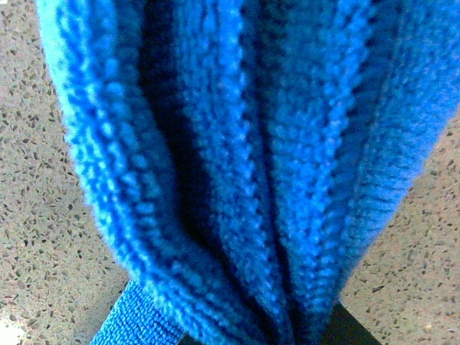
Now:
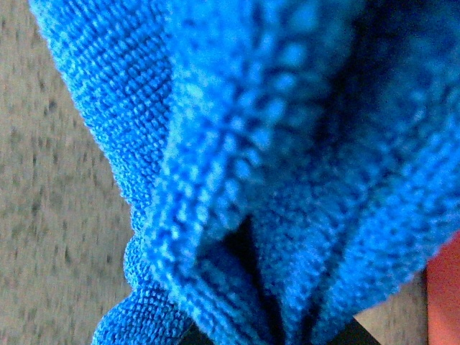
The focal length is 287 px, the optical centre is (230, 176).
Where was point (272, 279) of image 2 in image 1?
on the gripper
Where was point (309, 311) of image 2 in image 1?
on the gripper
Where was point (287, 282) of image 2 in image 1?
on the gripper
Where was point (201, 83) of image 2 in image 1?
out of view
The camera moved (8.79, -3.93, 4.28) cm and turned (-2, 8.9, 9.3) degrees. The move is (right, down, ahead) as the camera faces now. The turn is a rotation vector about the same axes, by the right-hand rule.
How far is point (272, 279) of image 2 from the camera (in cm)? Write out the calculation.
Match in image 1: it moves with the camera, so can't triangulate
Estimated depth ≈ 6.5 cm
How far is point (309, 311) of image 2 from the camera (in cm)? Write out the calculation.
Match in image 1: it moves with the camera, so can't triangulate
Estimated depth ≈ 6.0 cm
